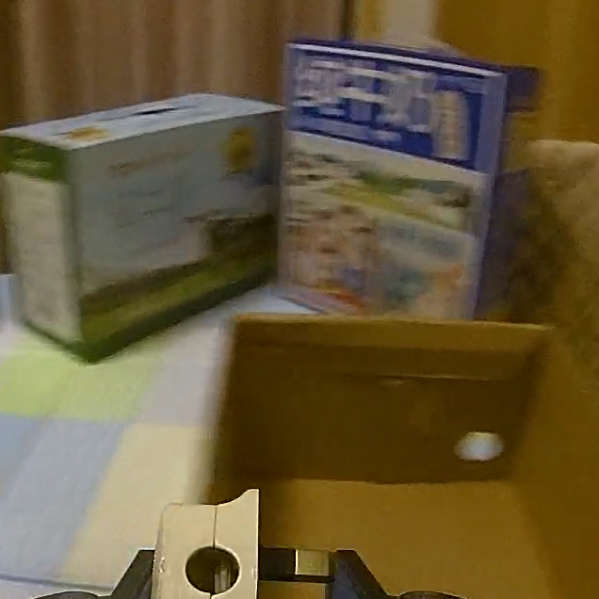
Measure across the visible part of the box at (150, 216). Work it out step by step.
True span ~ 21.6 cm
Opposite edges: (130, 107), (171, 322)
Span in pixels = sqrt((171 - 130)**2 + (322 - 107)**2) = 219 px
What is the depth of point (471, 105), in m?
0.528
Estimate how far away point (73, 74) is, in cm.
145.5
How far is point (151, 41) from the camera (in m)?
1.381
